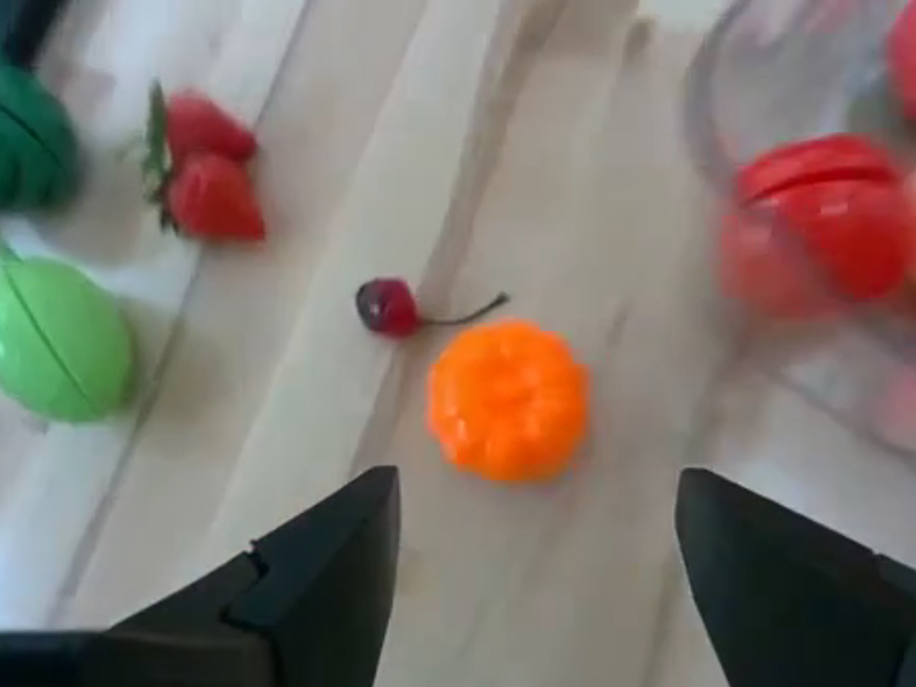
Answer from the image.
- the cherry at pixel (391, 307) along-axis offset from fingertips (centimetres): 13.4
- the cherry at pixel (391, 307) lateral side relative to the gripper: left
